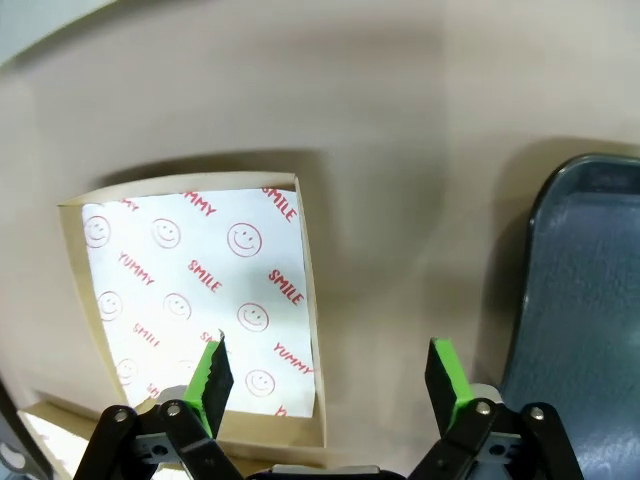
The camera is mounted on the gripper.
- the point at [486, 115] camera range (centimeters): 14
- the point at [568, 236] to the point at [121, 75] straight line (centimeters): 23
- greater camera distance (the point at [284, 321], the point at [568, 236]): point at [284, 321]
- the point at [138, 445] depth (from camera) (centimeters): 8
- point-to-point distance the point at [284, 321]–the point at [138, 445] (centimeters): 11
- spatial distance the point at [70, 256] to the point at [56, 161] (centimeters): 6
